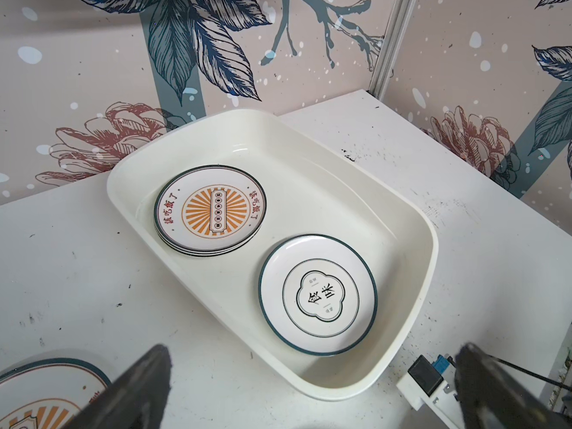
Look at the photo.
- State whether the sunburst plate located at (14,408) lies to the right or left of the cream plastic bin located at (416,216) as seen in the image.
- left
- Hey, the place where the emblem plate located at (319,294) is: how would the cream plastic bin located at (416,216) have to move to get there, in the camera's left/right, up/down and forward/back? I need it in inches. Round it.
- 6 in to the left / 4 in down / 1 in back
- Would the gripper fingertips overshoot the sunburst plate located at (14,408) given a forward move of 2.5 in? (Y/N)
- N
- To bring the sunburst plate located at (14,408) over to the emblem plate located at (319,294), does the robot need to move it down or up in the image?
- up
